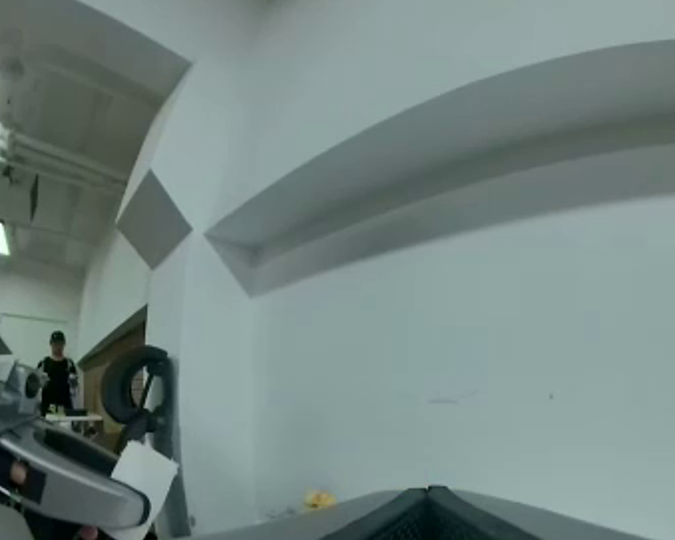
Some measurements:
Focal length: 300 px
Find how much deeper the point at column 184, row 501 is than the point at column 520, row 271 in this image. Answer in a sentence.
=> The depth offset of the point at column 184, row 501 relative to the point at column 520, row 271 is 0.195m.
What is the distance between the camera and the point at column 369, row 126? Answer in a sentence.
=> The point at column 369, row 126 lies at roughly 0.489m from the camera.
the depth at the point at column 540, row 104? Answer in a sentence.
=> The picture puts the point at column 540, row 104 at a depth of 0.381m.
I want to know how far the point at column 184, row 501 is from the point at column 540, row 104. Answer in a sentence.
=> Measured in 3D, the distance from the point at column 184, row 501 to the point at column 540, row 104 is 1.080m.
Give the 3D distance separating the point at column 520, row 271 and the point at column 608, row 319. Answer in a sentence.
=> A straight line from the point at column 520, row 271 to the point at column 608, row 319 would be 0.149m long.
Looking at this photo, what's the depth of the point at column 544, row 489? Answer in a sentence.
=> The camera sees the point at column 544, row 489 at a depth of 0.278m.
